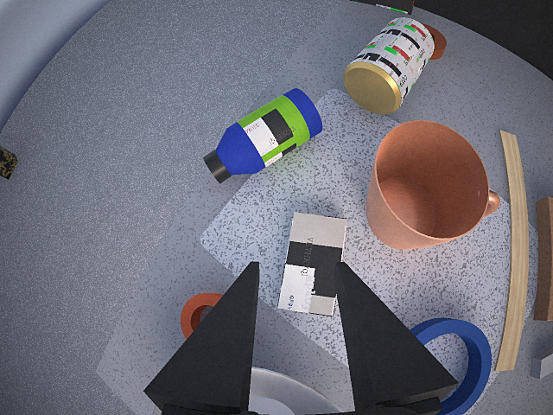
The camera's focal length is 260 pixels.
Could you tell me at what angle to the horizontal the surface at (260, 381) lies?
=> ~49°
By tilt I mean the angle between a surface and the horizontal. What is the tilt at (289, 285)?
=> ~0°
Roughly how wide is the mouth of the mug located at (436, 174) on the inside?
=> ~8.4 centimeters
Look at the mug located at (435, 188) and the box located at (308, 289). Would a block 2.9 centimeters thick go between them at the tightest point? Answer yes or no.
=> no
